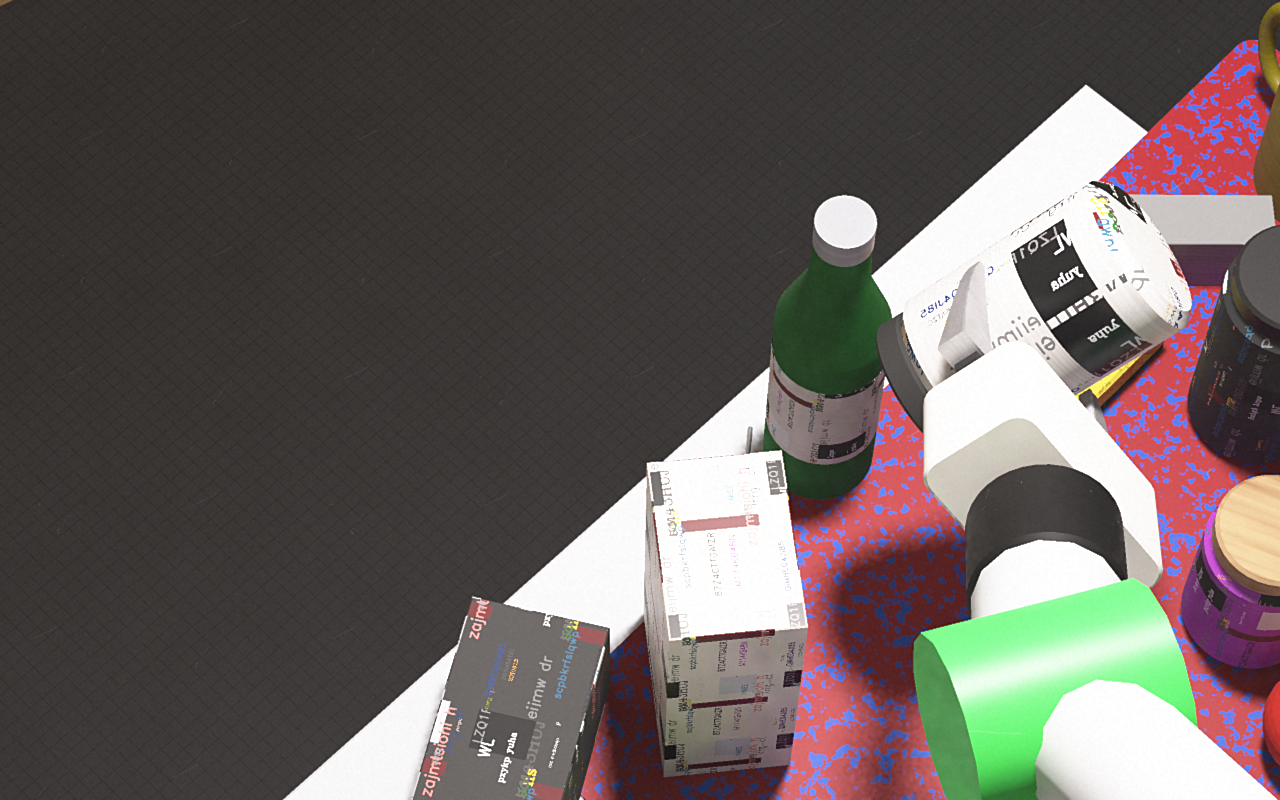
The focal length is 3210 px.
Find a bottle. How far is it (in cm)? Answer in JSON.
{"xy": [828, 358], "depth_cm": 160.4}
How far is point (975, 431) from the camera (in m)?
1.35
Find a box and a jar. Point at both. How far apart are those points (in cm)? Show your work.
Box: pixel (723, 612), depth ≈ 151.2 cm
Jar: pixel (1053, 297), depth ≈ 147.1 cm
Difference across the image ≈ 21.0 cm
Depth difference = 151.2 − 147.1 = 4.1 cm
Straight-line distance = √(difference across the image² + depth difference²) = √(21.0² + 4.1²) = 21.4 cm
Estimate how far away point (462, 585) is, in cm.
271.8
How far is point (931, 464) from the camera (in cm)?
136.1
